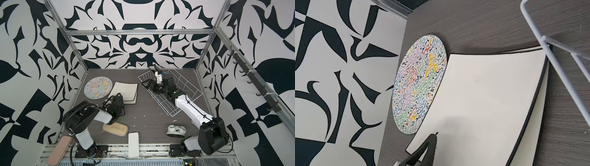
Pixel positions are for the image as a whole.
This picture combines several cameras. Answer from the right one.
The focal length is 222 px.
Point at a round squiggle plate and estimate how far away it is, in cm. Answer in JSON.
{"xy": [419, 84], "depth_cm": 59.4}
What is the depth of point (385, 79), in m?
0.79
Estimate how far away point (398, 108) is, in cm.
65.6
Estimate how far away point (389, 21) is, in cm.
79.1
